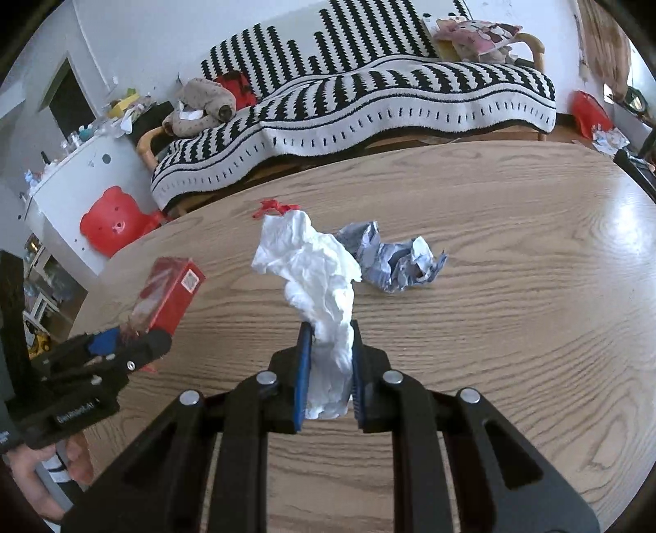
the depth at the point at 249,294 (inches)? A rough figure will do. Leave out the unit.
9
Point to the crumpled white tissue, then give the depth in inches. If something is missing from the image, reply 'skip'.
315,271, 5 inches
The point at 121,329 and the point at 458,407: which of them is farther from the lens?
point at 121,329
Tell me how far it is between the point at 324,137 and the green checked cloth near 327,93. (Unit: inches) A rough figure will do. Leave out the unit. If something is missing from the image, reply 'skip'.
skip
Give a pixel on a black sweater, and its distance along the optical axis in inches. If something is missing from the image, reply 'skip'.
skip
